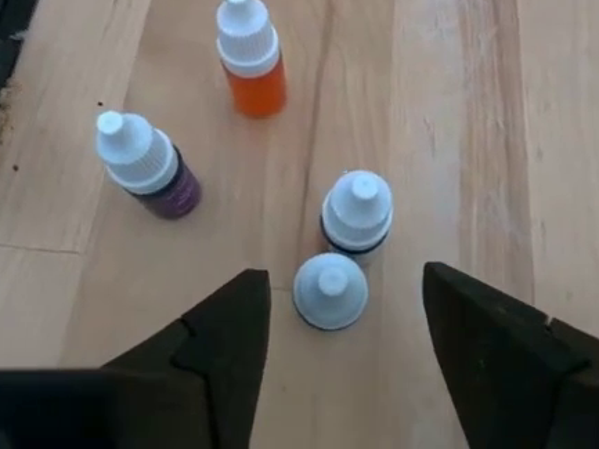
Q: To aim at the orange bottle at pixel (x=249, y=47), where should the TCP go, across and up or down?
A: Left 2.6 cm and up 5.2 cm
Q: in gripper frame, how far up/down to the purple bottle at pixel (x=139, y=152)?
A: Up 2.9 cm
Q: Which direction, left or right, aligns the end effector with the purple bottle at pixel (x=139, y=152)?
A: Left
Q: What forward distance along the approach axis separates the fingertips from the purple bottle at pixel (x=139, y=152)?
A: 1.0 cm
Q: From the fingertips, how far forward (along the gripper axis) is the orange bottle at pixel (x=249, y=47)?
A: 3.5 cm
